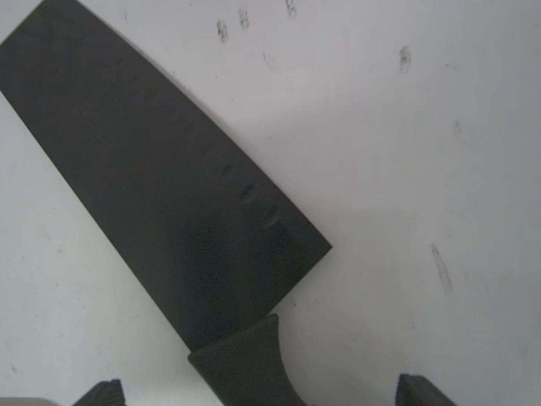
- the spot at [117, 1] depth estimate: 13.8 centimeters.
- the spot at [104, 387]-the spot at [394, 102] closer to camera: The spot at [104, 387].
- the knife at [158, 170] distance from lens: 12.3 centimeters.
